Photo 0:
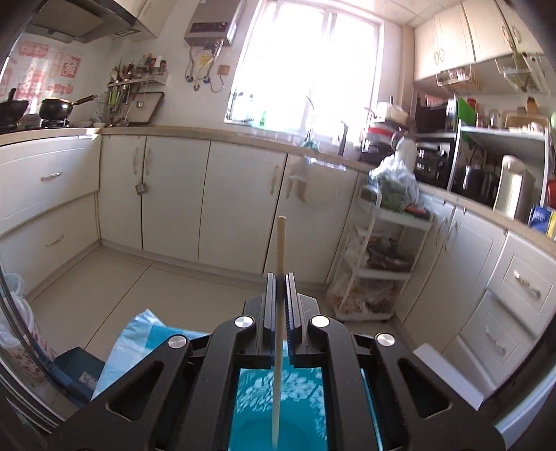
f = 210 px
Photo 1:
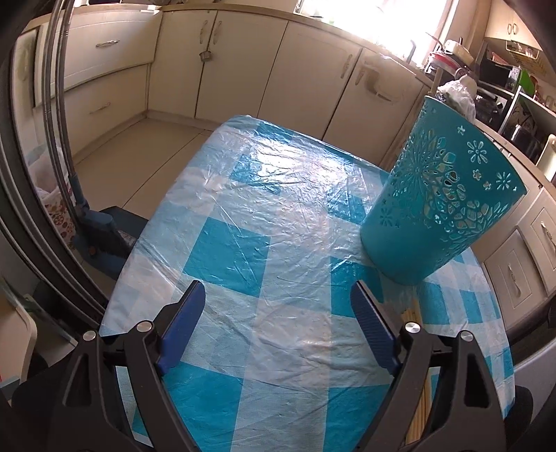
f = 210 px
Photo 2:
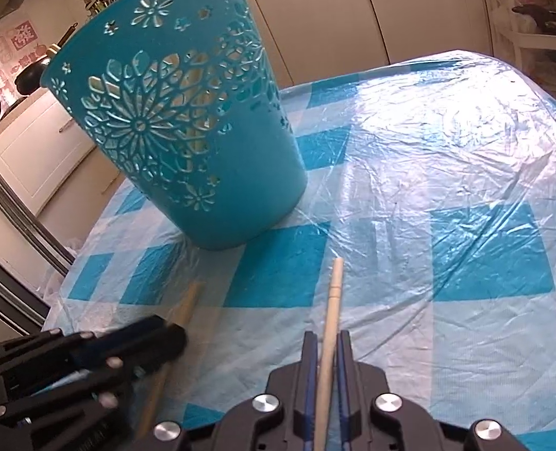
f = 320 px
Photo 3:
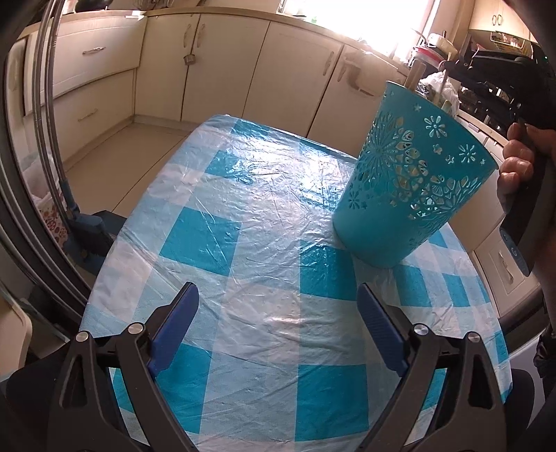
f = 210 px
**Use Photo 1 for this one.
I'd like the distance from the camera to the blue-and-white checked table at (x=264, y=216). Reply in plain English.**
19.5 cm, roughly.

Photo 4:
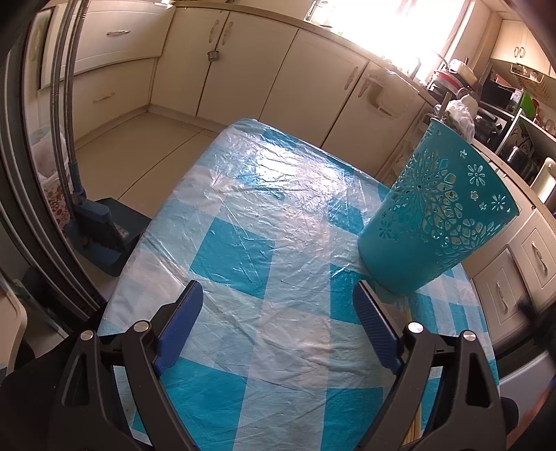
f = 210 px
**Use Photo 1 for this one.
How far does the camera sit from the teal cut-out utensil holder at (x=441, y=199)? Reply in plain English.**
The depth is 12.3 cm.

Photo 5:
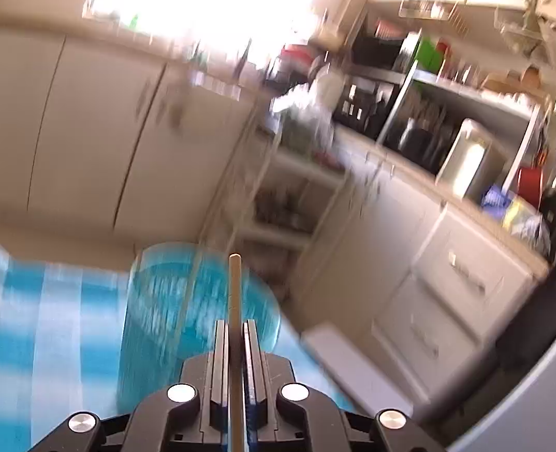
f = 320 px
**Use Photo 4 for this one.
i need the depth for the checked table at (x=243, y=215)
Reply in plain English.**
19.1 cm, roughly.

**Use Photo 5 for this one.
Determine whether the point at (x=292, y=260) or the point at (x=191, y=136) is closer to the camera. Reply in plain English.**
The point at (x=191, y=136) sits closer.

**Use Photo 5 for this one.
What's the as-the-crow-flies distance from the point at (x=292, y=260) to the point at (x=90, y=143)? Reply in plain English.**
Roughly 94.1 cm in a straight line.

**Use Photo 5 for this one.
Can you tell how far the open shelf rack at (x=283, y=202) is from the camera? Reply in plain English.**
Around 127.7 cm.

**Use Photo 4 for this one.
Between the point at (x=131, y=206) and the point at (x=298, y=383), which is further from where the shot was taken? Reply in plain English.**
The point at (x=131, y=206) is further away.

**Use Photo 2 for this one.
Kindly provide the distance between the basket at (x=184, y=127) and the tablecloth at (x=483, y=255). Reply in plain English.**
It's about 15.3 cm.

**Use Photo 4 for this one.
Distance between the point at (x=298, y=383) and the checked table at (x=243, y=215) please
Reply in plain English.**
Looks like 14.4 cm.

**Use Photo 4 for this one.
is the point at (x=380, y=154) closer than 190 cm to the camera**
Yep.

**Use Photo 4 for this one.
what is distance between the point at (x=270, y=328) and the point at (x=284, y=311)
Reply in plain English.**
Around 1.7 cm.

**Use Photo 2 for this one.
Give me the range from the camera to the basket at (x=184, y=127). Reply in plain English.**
About 14.6 cm from the camera.

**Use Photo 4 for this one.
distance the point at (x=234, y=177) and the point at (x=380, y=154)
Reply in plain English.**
About 108.9 cm.

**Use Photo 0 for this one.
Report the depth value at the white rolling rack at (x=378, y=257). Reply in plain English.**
90.7 cm.

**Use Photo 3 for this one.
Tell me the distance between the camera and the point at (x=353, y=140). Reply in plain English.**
It's about 107.3 cm away.

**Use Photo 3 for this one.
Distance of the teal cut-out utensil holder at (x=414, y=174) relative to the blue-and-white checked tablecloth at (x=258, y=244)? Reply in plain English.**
About 13.9 cm.

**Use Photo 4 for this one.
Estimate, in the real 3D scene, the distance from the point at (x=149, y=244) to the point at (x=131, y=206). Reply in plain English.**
approx 67.1 cm

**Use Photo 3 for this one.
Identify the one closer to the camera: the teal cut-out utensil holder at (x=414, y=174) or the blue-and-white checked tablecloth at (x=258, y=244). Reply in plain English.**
the teal cut-out utensil holder

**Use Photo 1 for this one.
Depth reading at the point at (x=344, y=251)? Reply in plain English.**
The camera is 19.7 cm from the point at (x=344, y=251).

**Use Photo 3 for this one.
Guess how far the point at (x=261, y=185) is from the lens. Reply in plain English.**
Estimated at 23.7 cm.

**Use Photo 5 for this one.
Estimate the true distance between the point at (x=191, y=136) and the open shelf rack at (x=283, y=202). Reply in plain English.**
It comes to 45.4 cm.

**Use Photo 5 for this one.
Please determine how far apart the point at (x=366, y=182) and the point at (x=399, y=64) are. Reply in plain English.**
I get 71.5 cm.

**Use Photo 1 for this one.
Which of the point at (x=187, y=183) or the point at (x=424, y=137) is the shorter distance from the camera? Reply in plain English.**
Should be the point at (x=424, y=137).

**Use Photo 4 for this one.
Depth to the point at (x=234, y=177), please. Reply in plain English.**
22.2 cm, roughly.

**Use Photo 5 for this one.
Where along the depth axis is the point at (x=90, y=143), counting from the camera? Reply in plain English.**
Roughly 96.2 cm from the viewpoint.

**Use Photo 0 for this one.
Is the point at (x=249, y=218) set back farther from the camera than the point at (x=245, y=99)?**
Nope.

